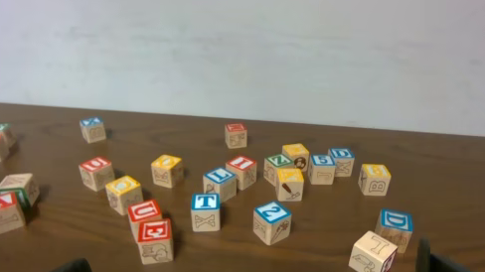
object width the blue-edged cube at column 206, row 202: 3.0cm.
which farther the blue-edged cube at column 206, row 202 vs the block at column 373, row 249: The blue-edged cube.
